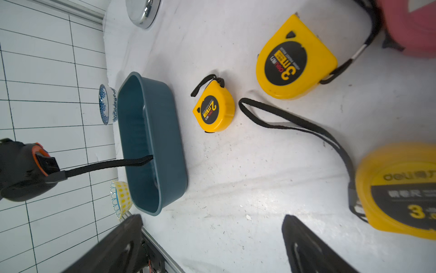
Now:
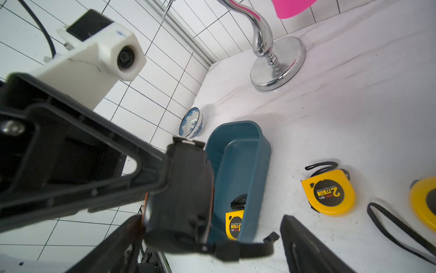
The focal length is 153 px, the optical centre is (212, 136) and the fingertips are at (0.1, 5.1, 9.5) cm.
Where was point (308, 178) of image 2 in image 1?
[196, 105]
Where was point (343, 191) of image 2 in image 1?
[217, 101]
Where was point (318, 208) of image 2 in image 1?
[207, 129]
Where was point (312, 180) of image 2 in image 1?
[198, 105]
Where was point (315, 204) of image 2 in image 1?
[205, 127]
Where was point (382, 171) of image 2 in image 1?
[245, 60]
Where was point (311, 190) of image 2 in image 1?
[199, 115]
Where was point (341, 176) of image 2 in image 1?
[215, 86]
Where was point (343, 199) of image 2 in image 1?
[219, 109]
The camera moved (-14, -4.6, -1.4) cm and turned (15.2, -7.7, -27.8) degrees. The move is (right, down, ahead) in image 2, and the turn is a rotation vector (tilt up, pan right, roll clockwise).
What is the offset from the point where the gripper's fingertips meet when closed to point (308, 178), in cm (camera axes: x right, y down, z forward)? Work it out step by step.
Match in image 1: (196, 105)
Lens distortion: small
Corrected for the turn = (196, 105) rotated by (-15.2, 7.7, 27.8) degrees = (222, 146)
Disparity in x = 222 - 308 = -86 px
Pixels from centre = 222 - 212 = 10 px
Depth = (focal length × move right - pixels from centre × move ahead) / disparity = (153 × (-14) - 10 × (-1.4)) / (-86) = (-2142 - (-14)) / (-86) = -2128 / (-86) = 24.7 cm
Right of the camera ≈ 15.5 cm
Down from the camera ≈ 6.4 cm
Offset = (right, down, depth) - fingertips = (15.5, 6.4, 24.7) - (0.1, 5.1, 9.5) = (15.4, 1.3, 15.2) cm
Between the fingers? no
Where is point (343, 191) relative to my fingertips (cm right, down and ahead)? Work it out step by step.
Match in image 1: (217, 101)
Lens distortion: small
Corrected for the turn = (217, 101) rotated by (-15.2, 7.7, 27.8) degrees = (243, 152)
Disparity in x = 243 - 343 = -100 px
Pixels from centre = 243 - 212 = 31 px
Depth = (focal length × move right - pixels from centre × move ahead) / disparity = (153 × (-14) - 31 × (-1.4)) / (-100) = (-2142 - (-43.4)) / (-100) = -2098.6 / (-100) = 21.0 cm
Right of the camera ≈ 18.2 cm
Down from the camera ≈ 7.0 cm
Offset = (right, down, depth) - fingertips = (18.2, 7.0, 21.0) - (0.1, 5.1, 9.5) = (18.1, 1.9, 11.5) cm
Between the fingers? no
